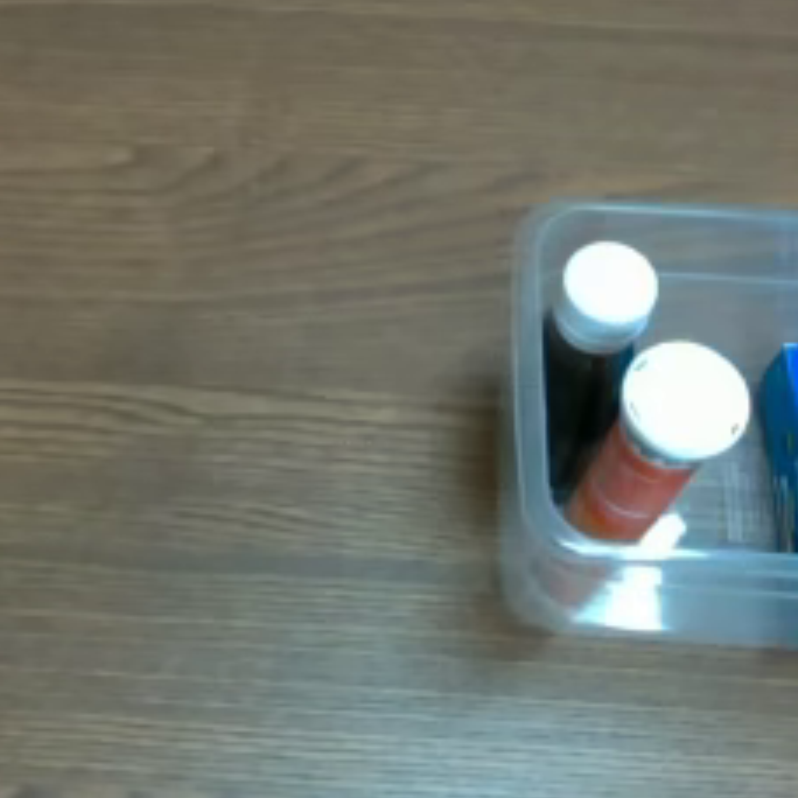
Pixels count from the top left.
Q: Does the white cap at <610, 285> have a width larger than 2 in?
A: No
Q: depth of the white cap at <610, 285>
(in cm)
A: 34.8
